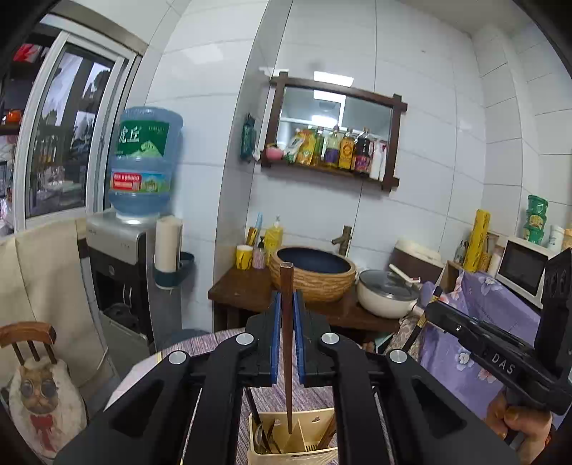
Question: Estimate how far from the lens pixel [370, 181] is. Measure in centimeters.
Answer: 103.1 centimeters

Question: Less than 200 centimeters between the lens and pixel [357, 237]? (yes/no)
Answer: Yes

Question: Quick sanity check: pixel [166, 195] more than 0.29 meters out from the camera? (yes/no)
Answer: Yes

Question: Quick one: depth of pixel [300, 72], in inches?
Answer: 39.1 inches

